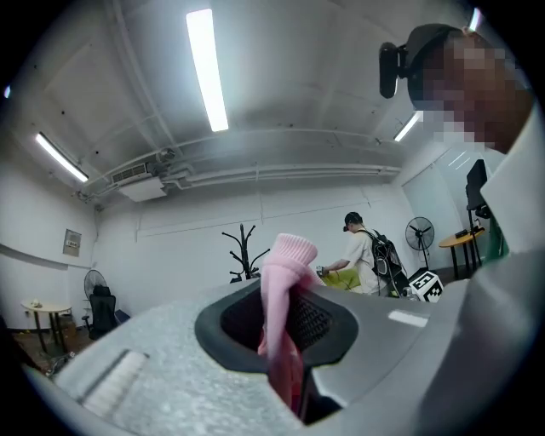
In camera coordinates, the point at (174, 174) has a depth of 1.8 m.
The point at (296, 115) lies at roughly 2.2 m from the camera.
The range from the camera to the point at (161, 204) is 2.2 m.
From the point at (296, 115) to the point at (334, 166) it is 1.3 m.
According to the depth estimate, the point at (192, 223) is 2.2 m from the camera.
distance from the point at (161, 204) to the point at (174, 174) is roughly 1.0 m
